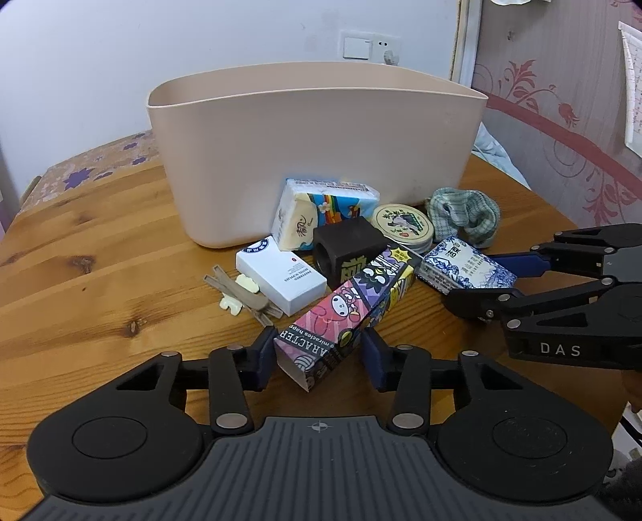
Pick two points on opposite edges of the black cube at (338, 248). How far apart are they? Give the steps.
True span ~ 4.7 cm
Opposite edges: (315, 265), (371, 225)
Span in the image = sqrt((371 - 315)**2 + (265 - 225)**2) = 69 px
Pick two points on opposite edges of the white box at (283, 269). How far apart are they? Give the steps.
True span ~ 3.4 cm
Opposite edges: (263, 293), (296, 255)
Span in the image = sqrt((296 - 263)**2 + (293 - 255)**2) = 50 px
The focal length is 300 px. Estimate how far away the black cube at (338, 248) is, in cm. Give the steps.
Distance from the camera = focal length * true span / span in the image = 300 * 4.7 / 69 = 20.4 cm
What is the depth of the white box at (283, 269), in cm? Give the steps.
Distance from the camera = focal length * true span / span in the image = 300 * 3.4 / 50 = 20.4 cm
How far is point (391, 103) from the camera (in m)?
0.177
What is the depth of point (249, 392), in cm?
14.7
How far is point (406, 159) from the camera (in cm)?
22.0
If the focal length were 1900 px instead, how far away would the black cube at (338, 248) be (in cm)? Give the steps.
Distance from the camera = focal length * true span / span in the image = 1900 * 4.7 / 69 = 129.4 cm
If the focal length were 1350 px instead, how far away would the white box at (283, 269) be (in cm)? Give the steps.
Distance from the camera = focal length * true span / span in the image = 1350 * 3.4 / 50 = 91.8 cm
